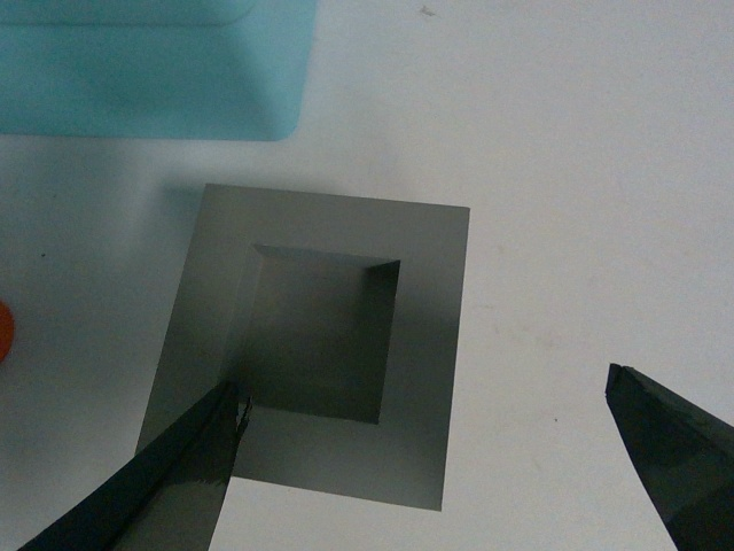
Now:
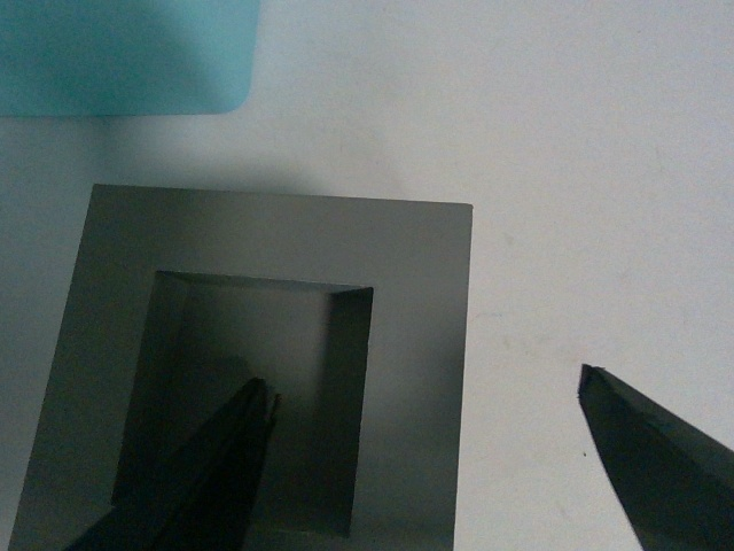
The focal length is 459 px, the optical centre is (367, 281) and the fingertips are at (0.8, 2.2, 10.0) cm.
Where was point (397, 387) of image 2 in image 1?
[416, 325]
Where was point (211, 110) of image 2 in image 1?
[269, 138]
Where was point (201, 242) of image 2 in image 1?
[281, 225]
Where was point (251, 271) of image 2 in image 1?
[316, 246]
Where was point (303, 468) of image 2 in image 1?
[345, 383]
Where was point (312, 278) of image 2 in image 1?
[358, 252]
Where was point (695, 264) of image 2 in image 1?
[648, 272]
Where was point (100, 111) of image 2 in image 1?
[183, 135]
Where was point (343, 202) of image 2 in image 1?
[377, 202]
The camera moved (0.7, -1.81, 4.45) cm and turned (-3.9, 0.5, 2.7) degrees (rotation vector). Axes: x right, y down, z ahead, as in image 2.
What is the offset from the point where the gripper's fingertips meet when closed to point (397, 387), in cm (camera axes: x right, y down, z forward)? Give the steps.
Match in image 1: (416, 325)
Lens distortion: small
Corrected for the turn = (416, 325) rotated by (3.9, -0.5, -2.7) degrees = (413, 291)
Disparity in y = 291 - 387 = -96 px
Pixels from centre = 291 - 281 = 10 px
Depth = (focal length × move down - pixels from centre × move ahead) / disparity = (459 × (-1.81) - 10 × 4.45) / (-96) = (-830.79 - 44.5) / (-96) = -875.29 / (-96) = 9.1 cm
Right of the camera = (x - centre x) × depth / focal length = (397 - 367) × 9.1 / 459 = 0.6 cm
Down from the camera = (y - centre y) × depth / focal length = (387 - 281) × 9.1 / 459 = 2.1 cm
Offset = (right, down, depth) - fingertips = (0.6, 2.1, 9.1) - (0.8, 2.2, 10.0) = (-0.2, -0.1, -0.9) cm
Between the fingers? yes
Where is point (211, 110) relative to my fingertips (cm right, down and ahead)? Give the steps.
Match in image 1: (269, 138)
Lens distortion: small
Corrected for the turn = (269, 138) rotated by (3.9, -0.5, -2.7) degrees = (255, 108)
Disparity in x = 255 - 211 = 44 px
Pixels from centre = 255 - 367 = -112 px
Depth = (focal length × move right - pixels from centre × move ahead) / disparity = (459 × 0.7 - (-112) × 4.45) / 44 = (321.3 - (-498.4)) / 44 = 819.7 / 44 = 18.6 cm
Right of the camera = (x - centre x) × depth / focal length = (211 - 367) × 18.6 / 459 = -6.3 cm
Down from the camera = (y - centre y) × depth / focal length = (110 - 281) × 18.6 / 459 = -6.9 cm
Offset = (right, down, depth) - fingertips = (-6.3, -6.9, 18.6) - (0.8, 2.2, 10.0) = (-7.1, -9.1, 8.6) cm
Between the fingers? no
